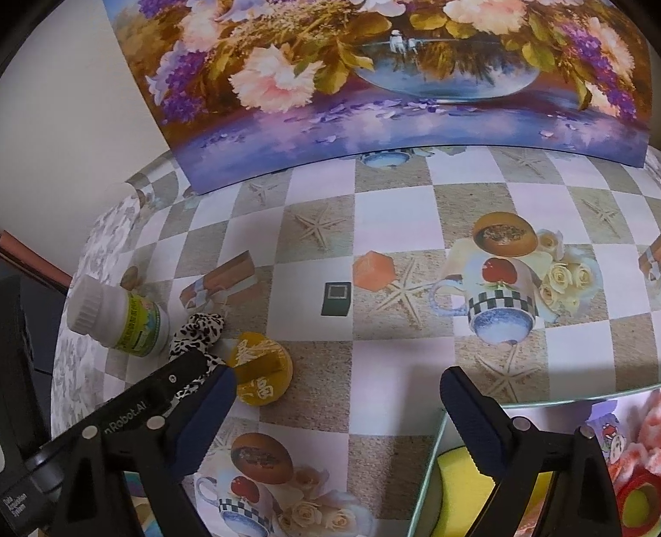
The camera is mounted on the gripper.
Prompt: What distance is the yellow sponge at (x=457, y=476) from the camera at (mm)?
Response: 88 millimetres.

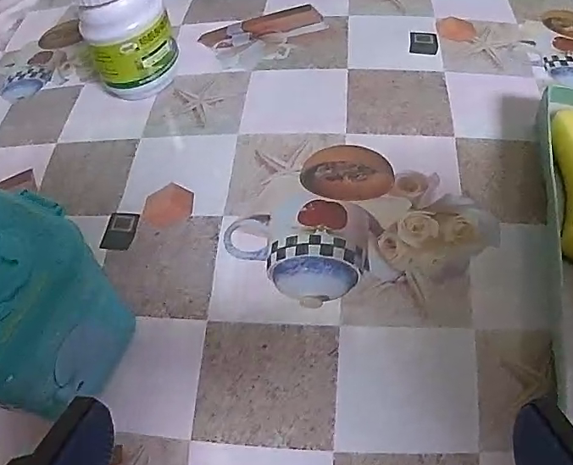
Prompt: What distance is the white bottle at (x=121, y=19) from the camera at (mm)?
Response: 293 millimetres.

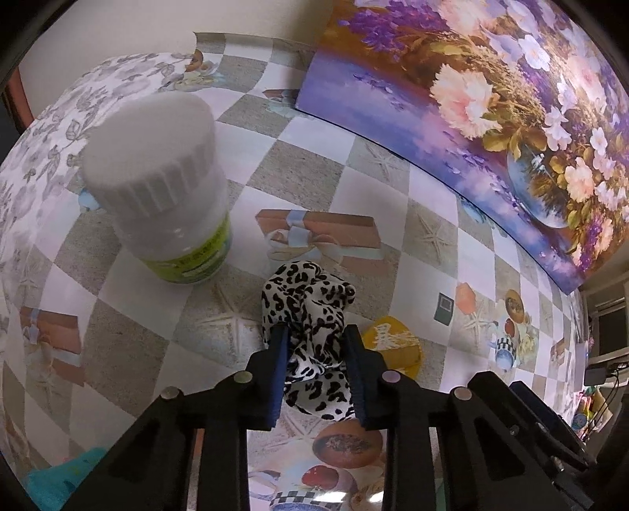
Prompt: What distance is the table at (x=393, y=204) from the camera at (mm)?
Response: 202 millimetres.

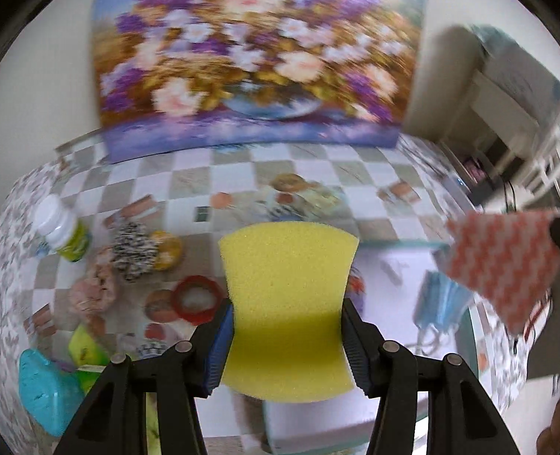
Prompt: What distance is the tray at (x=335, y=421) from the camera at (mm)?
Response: 172 millimetres.

